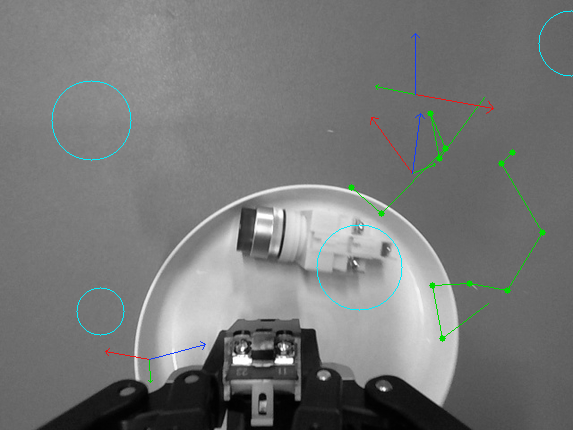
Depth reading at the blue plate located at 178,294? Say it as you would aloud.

nineteen centimetres

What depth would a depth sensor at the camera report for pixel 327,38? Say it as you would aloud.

twenty centimetres

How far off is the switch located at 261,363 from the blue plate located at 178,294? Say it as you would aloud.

eight centimetres

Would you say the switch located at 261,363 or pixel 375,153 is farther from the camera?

pixel 375,153

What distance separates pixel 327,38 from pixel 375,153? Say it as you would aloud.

seven centimetres

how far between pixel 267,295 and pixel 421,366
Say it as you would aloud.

eleven centimetres

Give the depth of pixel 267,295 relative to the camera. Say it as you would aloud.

twenty centimetres

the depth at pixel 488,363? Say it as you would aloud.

twenty-three centimetres

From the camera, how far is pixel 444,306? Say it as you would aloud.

twenty-one centimetres

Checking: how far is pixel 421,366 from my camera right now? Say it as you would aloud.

twenty-two centimetres

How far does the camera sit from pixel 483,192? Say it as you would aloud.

twenty-three centimetres

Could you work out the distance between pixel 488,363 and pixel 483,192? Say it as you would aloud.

twelve centimetres

